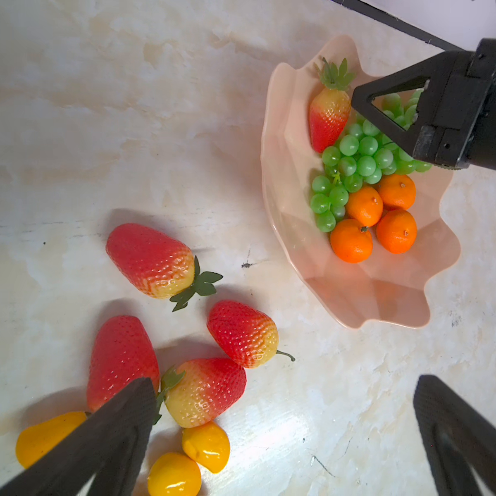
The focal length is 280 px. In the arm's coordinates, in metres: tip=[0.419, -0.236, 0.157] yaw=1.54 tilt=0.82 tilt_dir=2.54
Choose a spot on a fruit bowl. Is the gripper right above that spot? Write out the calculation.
Fruit bowl: pixel (353, 300)
Going straight down, the gripper lands at: (190, 340)
Error right in the picture ≈ 0.130 m
Error up in the picture ≈ 0.028 m
Picture right, in the arm's axes = (cos(yaw), sin(yaw)) = (cos(1.54), sin(1.54)) = (0.031, 1.000)
Picture up, in the arm's axes = (-sin(yaw), cos(yaw)) = (-1.000, 0.031)
Move = error right × picture right + error up × picture up = 0.130 × (0.031, 1.000) + 0.028 × (-1.000, 0.031) = (-0.024, 0.131) m
Target = tip + move = (0.419, -0.236) + (-0.024, 0.131) = (0.395, -0.105) m
Distance to move = √((-0.024)² + 0.131²) = 0.133 m
Lined up (within 0.02 m)? 0.133 ≥ 0.02, so no
